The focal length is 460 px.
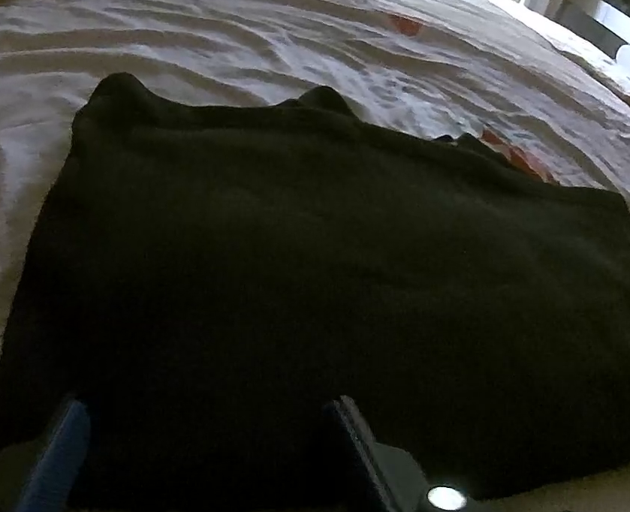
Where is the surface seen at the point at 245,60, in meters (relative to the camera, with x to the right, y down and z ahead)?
(-0.048, -0.155, 0.342)

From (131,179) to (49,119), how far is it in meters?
0.105

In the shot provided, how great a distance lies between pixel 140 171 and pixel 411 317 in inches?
4.97

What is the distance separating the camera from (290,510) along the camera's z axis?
0.127 meters

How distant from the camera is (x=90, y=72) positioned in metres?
0.277

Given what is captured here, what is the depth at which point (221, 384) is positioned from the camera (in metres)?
0.129

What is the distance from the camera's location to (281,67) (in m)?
0.351

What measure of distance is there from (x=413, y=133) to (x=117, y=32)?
0.246 m

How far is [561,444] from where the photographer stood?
16.0 centimetres

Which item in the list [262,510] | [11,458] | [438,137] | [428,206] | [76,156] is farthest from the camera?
[438,137]

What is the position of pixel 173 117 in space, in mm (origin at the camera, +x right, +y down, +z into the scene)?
(-73, -76, 235)

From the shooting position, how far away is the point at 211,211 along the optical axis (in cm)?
17.8

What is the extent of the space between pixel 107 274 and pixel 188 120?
0.416ft

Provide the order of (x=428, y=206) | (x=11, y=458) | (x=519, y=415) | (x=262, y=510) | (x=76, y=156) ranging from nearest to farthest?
1. (x=11, y=458)
2. (x=262, y=510)
3. (x=519, y=415)
4. (x=76, y=156)
5. (x=428, y=206)

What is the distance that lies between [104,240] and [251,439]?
0.085m

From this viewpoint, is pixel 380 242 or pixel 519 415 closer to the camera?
pixel 519 415

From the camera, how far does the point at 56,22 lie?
0.324 meters

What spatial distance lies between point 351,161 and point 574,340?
14.6 centimetres

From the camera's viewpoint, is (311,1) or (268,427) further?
(311,1)

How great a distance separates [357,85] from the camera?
1.241 feet

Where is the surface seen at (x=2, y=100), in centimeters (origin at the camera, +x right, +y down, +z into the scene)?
(-18.8, -10.4, 23.1)

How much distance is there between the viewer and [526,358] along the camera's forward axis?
175 millimetres

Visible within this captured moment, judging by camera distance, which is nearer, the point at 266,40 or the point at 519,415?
the point at 519,415
